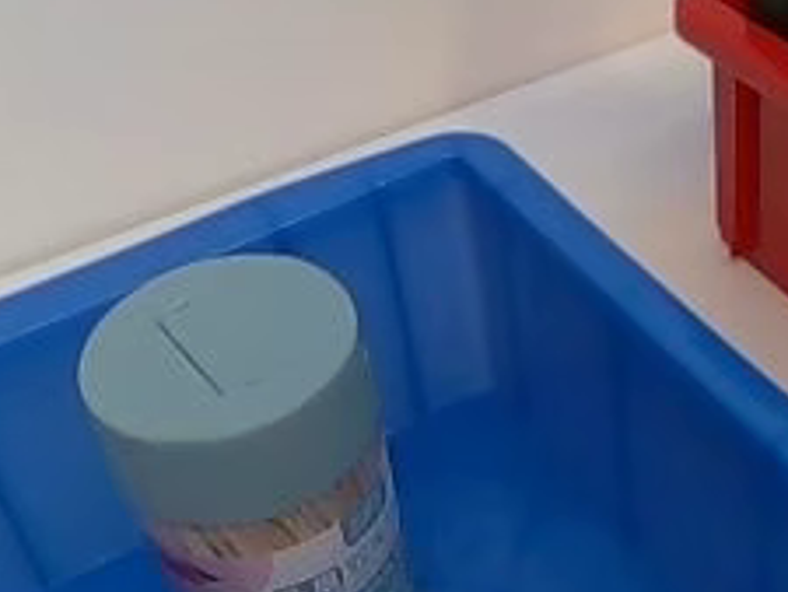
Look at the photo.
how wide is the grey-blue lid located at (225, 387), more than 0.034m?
Yes.

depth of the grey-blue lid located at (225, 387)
In this image, the depth of the grey-blue lid located at (225, 387) is roughly 0.227m.

